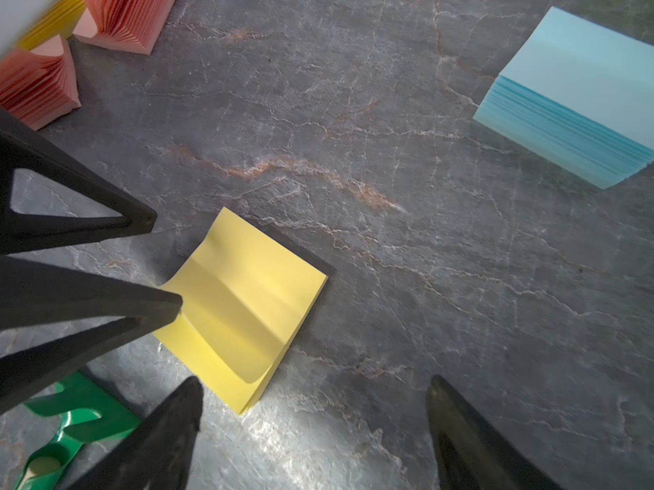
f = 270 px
Let me know the depth of the thin light blue page at (615, 79). Roughly is fine.
Answer:
147 mm, roughly.
Left of the end effector or right of it, where's the thin light blue page at (615, 79)?
Answer:
Should be right.
you need to point at the thin light blue page at (615, 79) - up or down in your camera picture?
Answer:
Up.
